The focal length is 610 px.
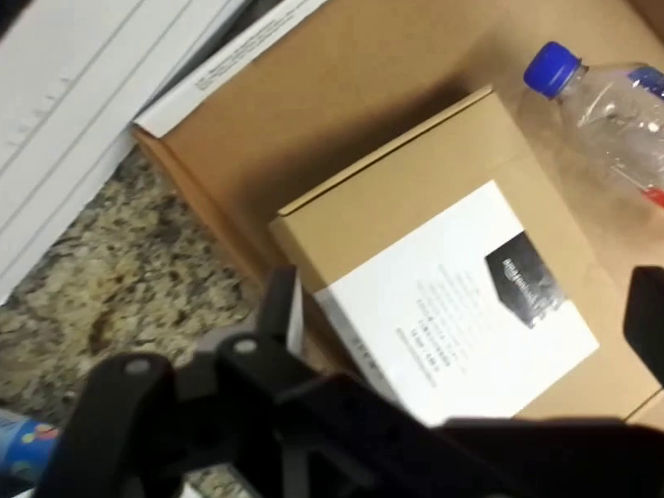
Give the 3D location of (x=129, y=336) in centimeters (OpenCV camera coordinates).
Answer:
(-13.5, 5.8, 41.0)

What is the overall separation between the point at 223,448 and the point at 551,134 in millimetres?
355

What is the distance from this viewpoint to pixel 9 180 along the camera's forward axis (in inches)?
11.84

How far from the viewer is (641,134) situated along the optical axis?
1.181ft

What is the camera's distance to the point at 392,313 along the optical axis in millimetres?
362

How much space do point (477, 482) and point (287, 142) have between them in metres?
0.350

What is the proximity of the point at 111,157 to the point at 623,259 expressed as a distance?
34.4 centimetres

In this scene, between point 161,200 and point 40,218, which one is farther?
point 161,200

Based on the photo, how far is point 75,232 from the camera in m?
0.407

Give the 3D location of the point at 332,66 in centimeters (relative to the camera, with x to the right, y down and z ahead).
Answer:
(0.1, -12.3, 40.5)

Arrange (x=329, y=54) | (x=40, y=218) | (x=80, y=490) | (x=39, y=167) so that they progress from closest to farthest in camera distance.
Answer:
(x=80, y=490) → (x=39, y=167) → (x=40, y=218) → (x=329, y=54)

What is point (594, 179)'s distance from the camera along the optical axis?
1.339 ft

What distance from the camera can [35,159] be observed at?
309mm

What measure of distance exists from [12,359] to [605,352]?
0.385m

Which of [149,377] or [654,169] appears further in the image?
[654,169]

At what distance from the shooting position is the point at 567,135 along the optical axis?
399 mm

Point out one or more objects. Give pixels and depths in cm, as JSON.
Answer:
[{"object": "shallow brown cardboard tray", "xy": [352, 75], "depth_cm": 40.6}, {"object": "small brown carton", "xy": [393, 190], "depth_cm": 36.9}]

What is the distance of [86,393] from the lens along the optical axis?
0.104 meters
